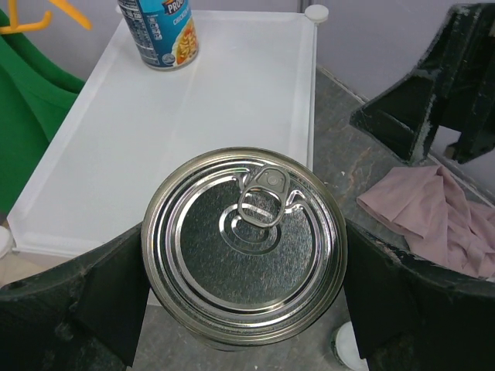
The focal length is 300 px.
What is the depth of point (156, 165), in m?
0.334
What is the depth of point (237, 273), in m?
0.119
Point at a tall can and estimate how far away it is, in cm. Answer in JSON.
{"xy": [160, 25], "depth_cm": 35.9}
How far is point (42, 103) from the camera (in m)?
0.376
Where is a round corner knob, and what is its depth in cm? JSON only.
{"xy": [317, 13], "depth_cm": 44.5}
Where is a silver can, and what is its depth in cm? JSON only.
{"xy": [244, 239], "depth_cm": 12.5}
